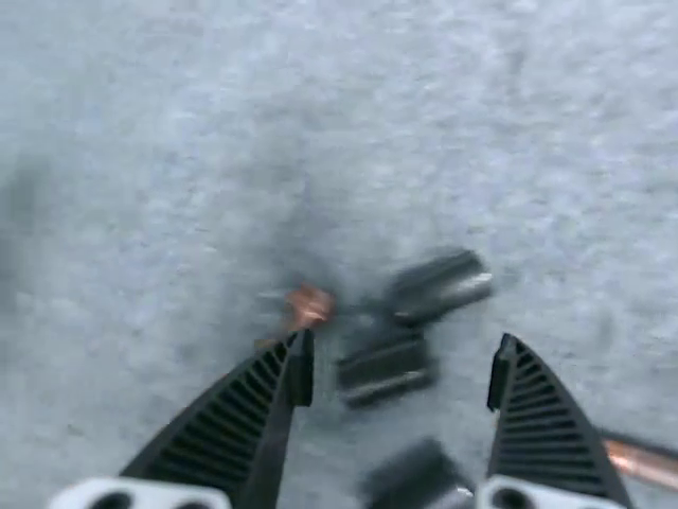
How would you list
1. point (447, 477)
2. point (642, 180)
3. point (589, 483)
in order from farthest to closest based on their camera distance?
point (642, 180)
point (447, 477)
point (589, 483)

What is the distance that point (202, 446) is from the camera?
3.30 inches

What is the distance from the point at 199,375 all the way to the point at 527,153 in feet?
0.520

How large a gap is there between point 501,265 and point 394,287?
0.040m

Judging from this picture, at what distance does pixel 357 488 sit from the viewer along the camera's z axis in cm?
16.4

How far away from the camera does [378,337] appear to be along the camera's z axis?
0.179 meters

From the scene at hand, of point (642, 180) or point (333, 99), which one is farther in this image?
point (333, 99)

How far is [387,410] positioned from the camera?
0.170m

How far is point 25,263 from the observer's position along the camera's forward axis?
0.800ft

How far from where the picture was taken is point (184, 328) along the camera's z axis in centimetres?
20.4

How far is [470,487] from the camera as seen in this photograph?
148mm

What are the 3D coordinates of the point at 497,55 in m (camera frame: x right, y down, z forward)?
(0.063, -0.087, 0.209)

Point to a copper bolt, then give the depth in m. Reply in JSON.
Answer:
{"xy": [308, 308], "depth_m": 0.180}

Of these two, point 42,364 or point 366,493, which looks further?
point 42,364

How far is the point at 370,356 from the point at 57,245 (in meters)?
0.176

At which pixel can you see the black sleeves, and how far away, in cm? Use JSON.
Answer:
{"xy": [436, 284], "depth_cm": 16.7}

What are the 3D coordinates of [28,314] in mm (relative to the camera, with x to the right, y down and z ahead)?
(-156, 29, 231)

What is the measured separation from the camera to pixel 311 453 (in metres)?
0.172

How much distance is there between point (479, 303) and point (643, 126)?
3.60 inches
